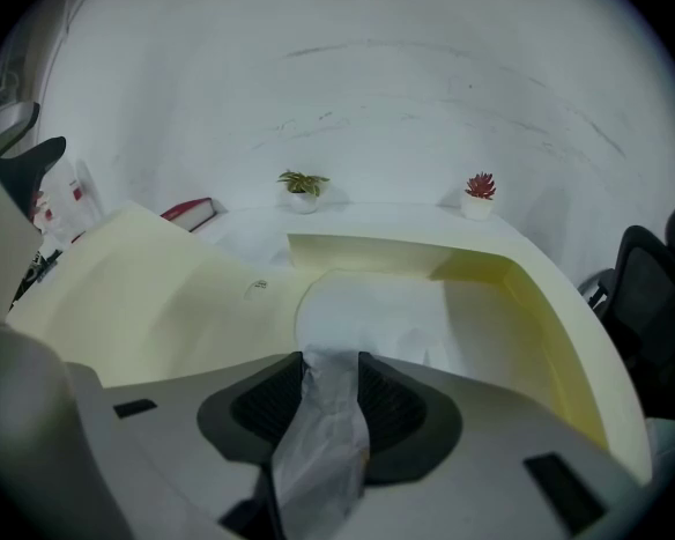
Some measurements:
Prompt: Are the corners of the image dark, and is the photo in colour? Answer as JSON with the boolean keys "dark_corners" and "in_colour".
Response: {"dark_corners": true, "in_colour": true}

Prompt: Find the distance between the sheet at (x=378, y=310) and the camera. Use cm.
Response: 12.8 centimetres, roughly.

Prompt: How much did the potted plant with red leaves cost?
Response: The photo can't show what the red-leaved plant cost, so I can't tell.

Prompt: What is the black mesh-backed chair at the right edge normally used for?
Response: It is normally used for sitting on, such as at a desk.

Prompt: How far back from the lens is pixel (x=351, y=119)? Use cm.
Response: That's 25.0 centimetres.

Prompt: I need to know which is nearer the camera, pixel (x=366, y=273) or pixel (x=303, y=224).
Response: Pixel (x=366, y=273) is nearer the lens.

